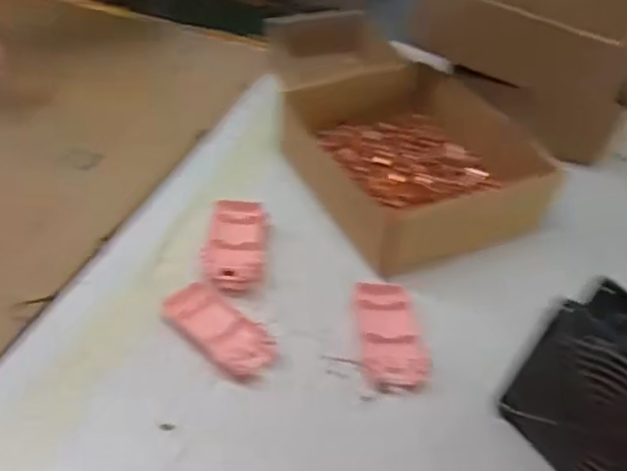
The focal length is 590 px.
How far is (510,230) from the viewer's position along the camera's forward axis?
54.2cm

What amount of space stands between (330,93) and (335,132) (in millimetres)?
40

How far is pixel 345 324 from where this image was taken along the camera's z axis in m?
0.485

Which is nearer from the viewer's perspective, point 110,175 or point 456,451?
point 456,451

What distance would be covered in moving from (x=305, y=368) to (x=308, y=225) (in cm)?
15.1

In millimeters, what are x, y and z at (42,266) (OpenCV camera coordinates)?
(-241, 28, 498)

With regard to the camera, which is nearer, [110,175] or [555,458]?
[555,458]

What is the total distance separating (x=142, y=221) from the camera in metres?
0.534

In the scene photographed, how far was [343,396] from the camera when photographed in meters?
0.436

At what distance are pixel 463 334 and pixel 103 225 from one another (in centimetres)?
35.0

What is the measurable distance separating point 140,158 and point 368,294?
292 mm

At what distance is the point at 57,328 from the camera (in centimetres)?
44.2

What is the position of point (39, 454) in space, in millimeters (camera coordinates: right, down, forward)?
(-183, 147, 366)

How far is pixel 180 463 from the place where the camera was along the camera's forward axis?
0.375m

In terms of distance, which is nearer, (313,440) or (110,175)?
(313,440)

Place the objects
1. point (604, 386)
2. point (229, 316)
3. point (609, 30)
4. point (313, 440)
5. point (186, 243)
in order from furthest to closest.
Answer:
1. point (609, 30)
2. point (186, 243)
3. point (229, 316)
4. point (313, 440)
5. point (604, 386)

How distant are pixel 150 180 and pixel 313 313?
0.230 m

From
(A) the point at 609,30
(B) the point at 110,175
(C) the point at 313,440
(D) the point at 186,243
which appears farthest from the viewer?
(A) the point at 609,30

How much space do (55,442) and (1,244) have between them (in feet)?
0.655

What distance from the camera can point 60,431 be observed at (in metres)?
0.381

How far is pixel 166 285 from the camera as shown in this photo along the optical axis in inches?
18.84

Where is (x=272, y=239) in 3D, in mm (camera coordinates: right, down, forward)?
(-40, 5, 538)

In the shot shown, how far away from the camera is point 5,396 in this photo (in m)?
0.391
